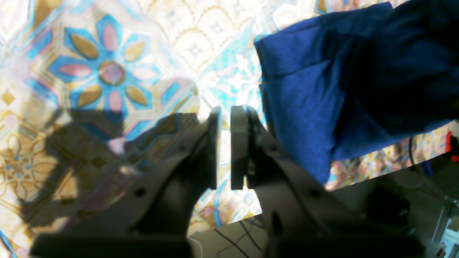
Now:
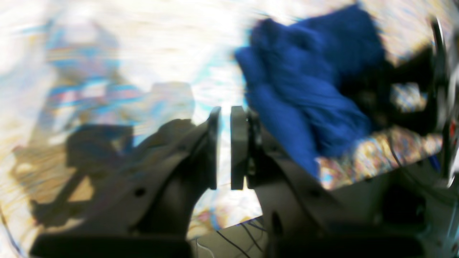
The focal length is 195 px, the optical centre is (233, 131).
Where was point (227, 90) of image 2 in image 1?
[234, 84]
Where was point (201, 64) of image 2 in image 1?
[207, 54]
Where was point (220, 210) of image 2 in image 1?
[220, 209]
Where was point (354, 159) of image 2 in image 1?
[359, 162]
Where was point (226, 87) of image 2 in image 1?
[232, 81]
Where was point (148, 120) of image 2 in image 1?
[147, 114]
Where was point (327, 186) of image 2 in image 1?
[330, 186]
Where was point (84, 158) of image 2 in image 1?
[76, 151]
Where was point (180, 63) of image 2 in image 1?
[185, 52]
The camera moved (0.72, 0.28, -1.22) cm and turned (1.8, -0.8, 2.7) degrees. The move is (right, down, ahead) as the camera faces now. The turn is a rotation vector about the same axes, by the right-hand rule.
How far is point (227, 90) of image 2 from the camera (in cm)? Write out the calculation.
Same point in image 1: (234, 84)
Lens distortion: small
Without the rotation = (234, 84) rotated by (-1.8, 0.8, -2.7) degrees = (235, 90)
Shift in x = 235 - 227 = 8 px, too small to triangulate
Depth ≈ 20.5 cm
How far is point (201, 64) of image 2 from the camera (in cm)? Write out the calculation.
Same point in image 1: (207, 54)
Lens distortion: small
Without the rotation = (207, 54) rotated by (-1.8, 0.8, -2.7) degrees = (207, 62)
Shift in x = 207 - 201 = 6 px, too small to triangulate
Depth ≈ 18.9 cm
